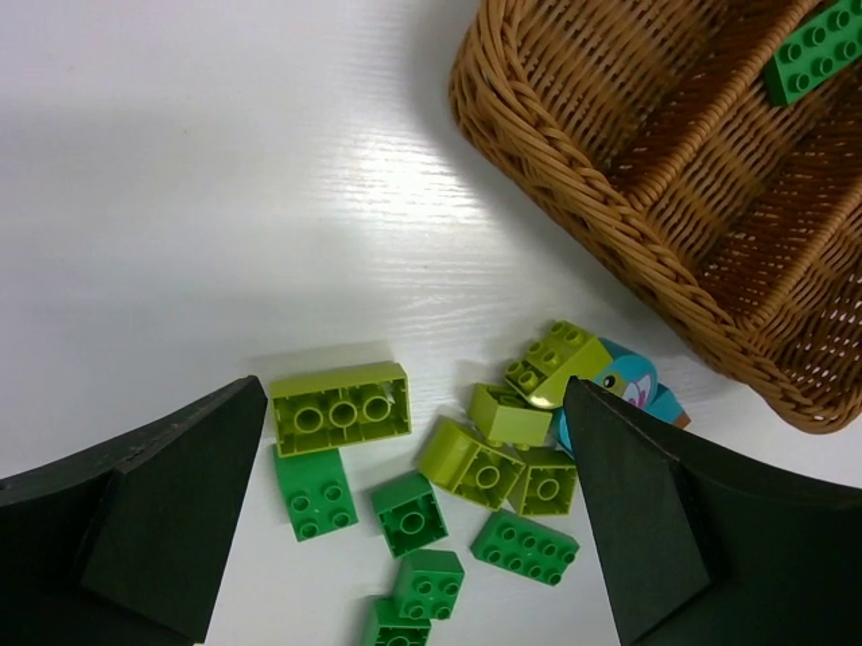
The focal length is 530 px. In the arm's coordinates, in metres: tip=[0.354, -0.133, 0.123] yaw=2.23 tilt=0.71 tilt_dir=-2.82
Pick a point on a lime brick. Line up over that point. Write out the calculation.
Lime brick: at (340, 408)
Spot straight below the gripper: (353, 314)
Gap right in the image ≈ -0.009 m
Gap up in the image ≈ -0.045 m
Image right, in the arm's axes = (cos(yaw), sin(yaw)) = (cos(2.23), sin(2.23)) = (-0.612, 0.790)
Image up, in the arm's axes = (-sin(yaw), cos(yaw)) = (-0.790, -0.612)
Move = gap right × image right + gap up × image up = -0.009 × (-0.612, 0.790) + (-0.045) × (-0.790, -0.612) = (0.041, 0.020) m
Goal = tip + move = (0.354, -0.133) + (0.041, 0.020) = (0.395, -0.113) m
Distance to move = √(0.041² + 0.020²) = 0.046 m
Lined up already (within 0.02 m)? 0.046 ≥ 0.02, so no
